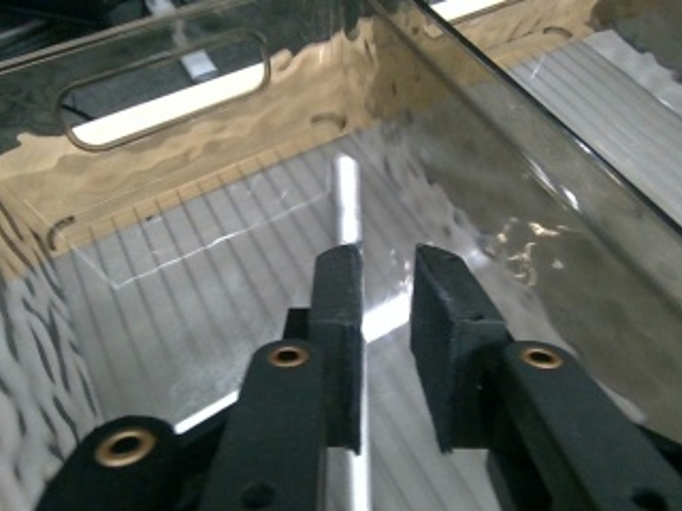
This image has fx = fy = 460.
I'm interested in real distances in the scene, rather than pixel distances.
Q1. How far are point x=150, y=316 and point x=96, y=109 from each other?
A1. 83 millimeters

Q2. Give an estimate of the distance between point x=374, y=473 and point x=163, y=33.
A2. 175 millimeters

Q3. Depth reading at point x=606, y=207?
A3. 130 millimeters

Q4. From the camera's point of view, is point x=96, y=109 or point x=180, y=152 farther away?
A4. point x=180, y=152

Q5. Compute the depth of point x=374, y=473 in camera coordinates.
A5. 163 millimeters

Q6. What's the straight distance from point x=73, y=133 over to point x=606, y=207?
A6. 189 millimeters

